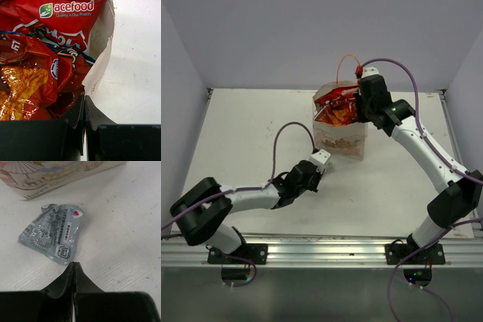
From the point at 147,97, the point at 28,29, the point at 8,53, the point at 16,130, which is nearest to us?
the point at 16,130

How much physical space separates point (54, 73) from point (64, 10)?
69 mm

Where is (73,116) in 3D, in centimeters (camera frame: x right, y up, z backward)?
(-0.4, -2.4, -8.6)

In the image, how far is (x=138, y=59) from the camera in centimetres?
40.7

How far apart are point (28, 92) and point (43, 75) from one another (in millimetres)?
24

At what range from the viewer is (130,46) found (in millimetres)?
408

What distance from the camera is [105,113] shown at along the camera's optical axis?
15.58 inches

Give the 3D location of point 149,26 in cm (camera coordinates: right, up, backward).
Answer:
(22.2, 17.4, -41.3)

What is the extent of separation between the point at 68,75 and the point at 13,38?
0.071 metres

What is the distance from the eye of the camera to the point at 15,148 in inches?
1.18

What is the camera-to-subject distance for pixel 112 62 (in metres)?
0.404

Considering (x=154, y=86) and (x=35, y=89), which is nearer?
(x=35, y=89)

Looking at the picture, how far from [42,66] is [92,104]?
7.4 cm

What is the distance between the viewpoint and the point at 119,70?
0.403 meters

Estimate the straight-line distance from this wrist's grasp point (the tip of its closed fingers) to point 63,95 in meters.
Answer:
0.036

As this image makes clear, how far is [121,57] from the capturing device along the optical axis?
405mm

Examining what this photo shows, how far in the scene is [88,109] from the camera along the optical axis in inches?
3.95

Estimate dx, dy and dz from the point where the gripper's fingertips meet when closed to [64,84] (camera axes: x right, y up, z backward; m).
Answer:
(-0.023, 0.016, -0.009)

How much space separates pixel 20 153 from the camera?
2.9cm

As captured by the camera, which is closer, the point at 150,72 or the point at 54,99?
the point at 54,99

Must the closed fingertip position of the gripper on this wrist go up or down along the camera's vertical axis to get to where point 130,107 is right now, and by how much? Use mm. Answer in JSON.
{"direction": "down", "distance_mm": 63}

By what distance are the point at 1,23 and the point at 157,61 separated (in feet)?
1.380

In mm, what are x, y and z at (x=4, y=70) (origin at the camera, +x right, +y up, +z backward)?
(-84, 11, -148)

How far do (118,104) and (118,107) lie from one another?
0.034ft

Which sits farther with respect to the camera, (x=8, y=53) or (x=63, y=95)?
(x=63, y=95)

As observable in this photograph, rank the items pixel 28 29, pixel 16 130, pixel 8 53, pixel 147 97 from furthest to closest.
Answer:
pixel 147 97 > pixel 28 29 > pixel 8 53 > pixel 16 130

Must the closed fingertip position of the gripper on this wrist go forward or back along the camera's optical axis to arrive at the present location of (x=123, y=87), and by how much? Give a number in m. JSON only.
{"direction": "forward", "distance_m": 0.252}
